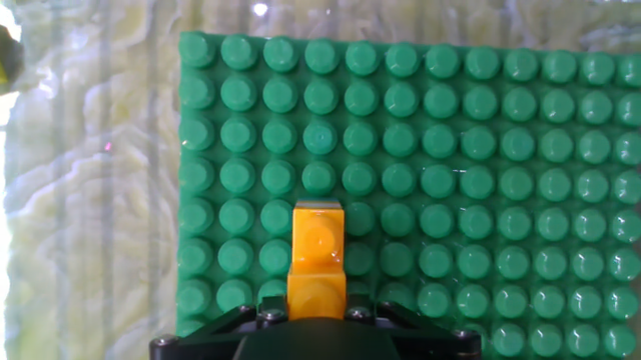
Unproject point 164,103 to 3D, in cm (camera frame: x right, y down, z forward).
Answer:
(-14.1, -6.4, 40.3)

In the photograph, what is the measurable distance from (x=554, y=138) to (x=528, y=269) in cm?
10.9

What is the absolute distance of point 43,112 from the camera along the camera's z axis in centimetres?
39.6

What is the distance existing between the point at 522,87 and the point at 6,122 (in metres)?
0.438

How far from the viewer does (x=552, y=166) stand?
0.373 m

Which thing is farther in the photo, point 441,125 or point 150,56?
point 150,56

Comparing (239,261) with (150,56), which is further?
(150,56)

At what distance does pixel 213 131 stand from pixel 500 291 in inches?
10.34

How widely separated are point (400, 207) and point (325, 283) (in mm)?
188

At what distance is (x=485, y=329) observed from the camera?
37.2 cm

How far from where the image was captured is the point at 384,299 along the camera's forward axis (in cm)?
36.2

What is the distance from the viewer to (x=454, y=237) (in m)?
0.369

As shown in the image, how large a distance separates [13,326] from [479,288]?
1.328 feet

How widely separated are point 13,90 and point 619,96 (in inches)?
20.33

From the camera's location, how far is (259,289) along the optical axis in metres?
0.357

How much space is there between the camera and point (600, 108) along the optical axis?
37.0 centimetres

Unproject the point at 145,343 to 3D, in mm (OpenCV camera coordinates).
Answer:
(-160, 152, 410)

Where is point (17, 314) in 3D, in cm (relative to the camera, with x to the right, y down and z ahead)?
(-27.1, 12.3, 40.2)

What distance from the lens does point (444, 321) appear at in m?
0.370

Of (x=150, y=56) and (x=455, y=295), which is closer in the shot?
(x=455, y=295)

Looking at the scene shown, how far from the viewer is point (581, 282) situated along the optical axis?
14.94 inches
